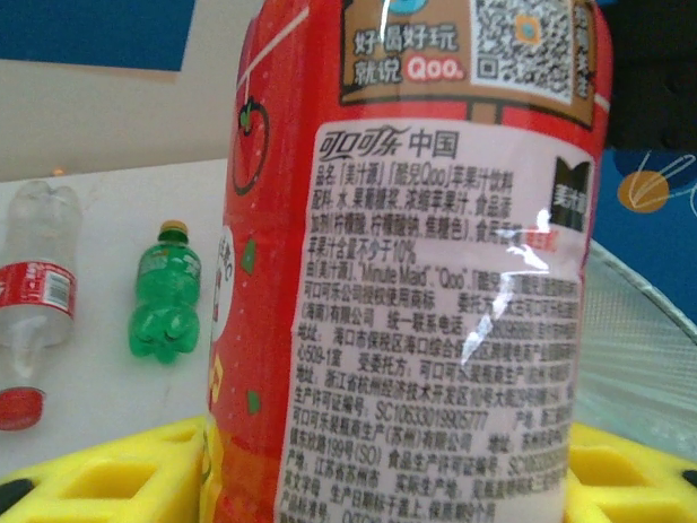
[request] how much deeper in the frame is pixel (70,436) than the red-labelled bottle at pixel (435,277)
(in inches)
[reply] Roughly 11.5 inches
[request] Find the distance between pixel (195,24) and the camera. (in inches)
[reply] Roughly 20.6 inches
[request] I need the depth offset of the green bottle at pixel (165,308) relative to pixel (679,145), please. (in inches)
[reply] Roughly 10.5 inches
[request] Where along the depth axis is pixel (628,238), counting from the camera? (in inches)
[reply] Roughly 25.7 inches
[request] Find the distance between pixel (252,38) and the camera. (in inches)
[reply] Roughly 2.5 inches
[request] What is the depth value of pixel (99,234)? (in inches)
[reply] Roughly 19.1 inches
[request] please estimate depth for pixel (264,62)
(in inches)
[reply] Roughly 2.4 inches
[request] Estimate how far the green bottle at pixel (165,308) lies from the red-labelled bottle at pixel (435,277) in the physical scene. (in inches)
[reply] Roughly 15.2 inches
